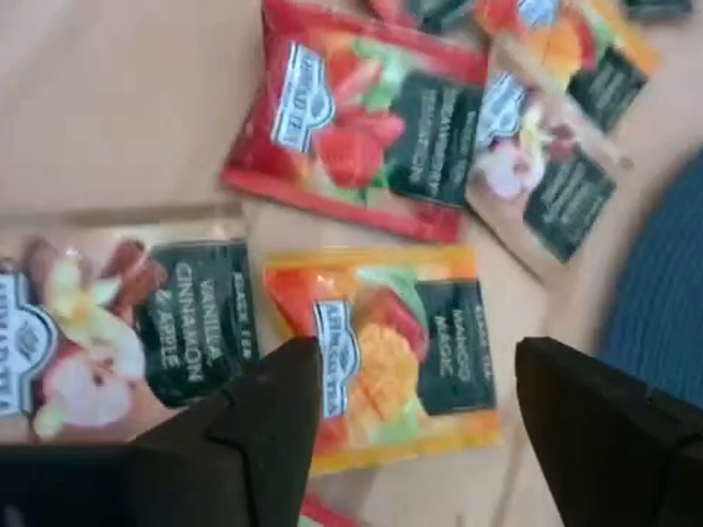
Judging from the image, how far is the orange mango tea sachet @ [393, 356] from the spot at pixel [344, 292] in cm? Just about 2.6 cm.
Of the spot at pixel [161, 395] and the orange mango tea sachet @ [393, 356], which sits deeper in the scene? The orange mango tea sachet @ [393, 356] is the farther one.
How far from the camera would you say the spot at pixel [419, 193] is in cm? 15.6 cm or so.
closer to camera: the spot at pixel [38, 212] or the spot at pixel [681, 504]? Should be the spot at pixel [681, 504].
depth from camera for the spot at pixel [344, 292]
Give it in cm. I'd estimate 14.3 cm.
